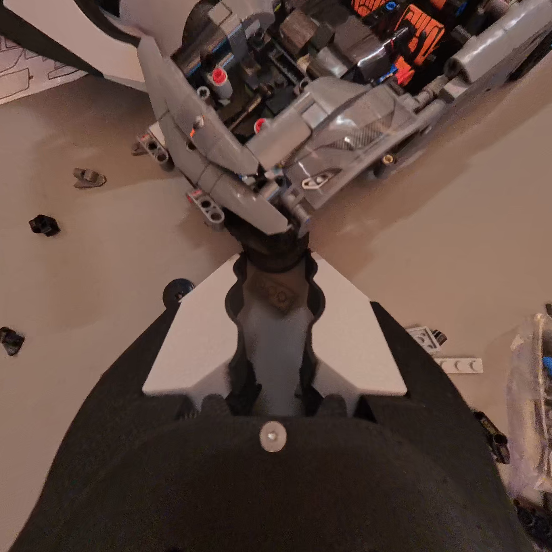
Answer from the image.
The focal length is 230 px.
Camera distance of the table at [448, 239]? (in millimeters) 147 mm
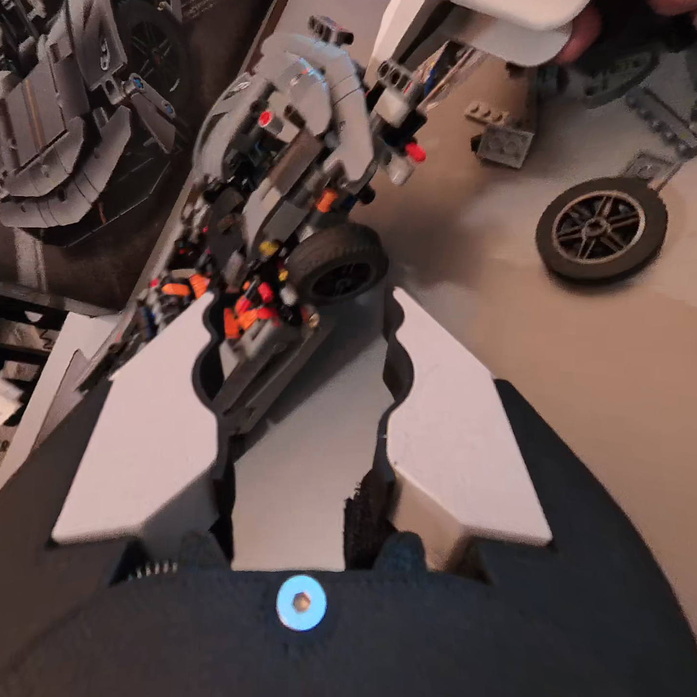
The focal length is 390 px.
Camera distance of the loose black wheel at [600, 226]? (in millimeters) 170 mm
